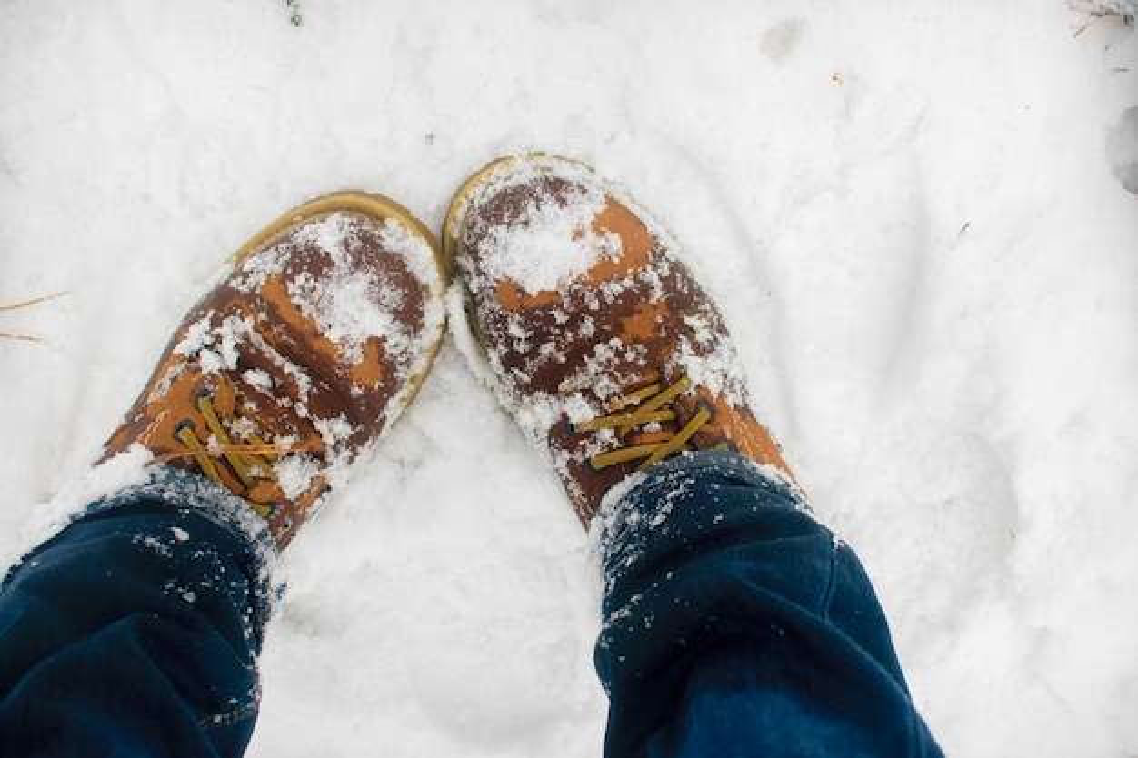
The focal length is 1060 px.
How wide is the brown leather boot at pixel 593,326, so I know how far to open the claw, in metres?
0.114 metres.

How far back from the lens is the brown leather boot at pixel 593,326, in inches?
21.6 inches.

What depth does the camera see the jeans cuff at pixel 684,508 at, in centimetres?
46.2 centimetres.

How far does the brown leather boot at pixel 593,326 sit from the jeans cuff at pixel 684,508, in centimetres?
12.7 centimetres.

